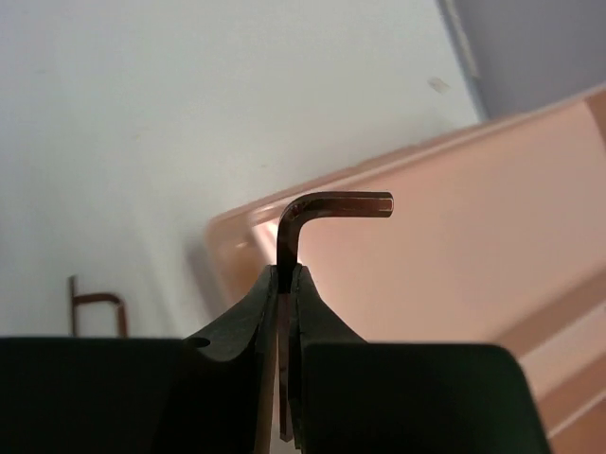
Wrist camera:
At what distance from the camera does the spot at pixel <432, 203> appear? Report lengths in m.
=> Roughly 0.301 m.
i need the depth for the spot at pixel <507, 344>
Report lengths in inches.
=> About 11.5 in from the camera.
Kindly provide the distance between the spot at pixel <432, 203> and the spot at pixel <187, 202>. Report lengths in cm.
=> Around 27.9 cm, point to point.
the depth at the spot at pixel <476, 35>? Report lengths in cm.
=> It's 57.6 cm away.
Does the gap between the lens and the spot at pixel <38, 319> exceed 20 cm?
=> yes
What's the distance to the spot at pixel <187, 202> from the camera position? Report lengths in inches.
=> 17.3 in from the camera.
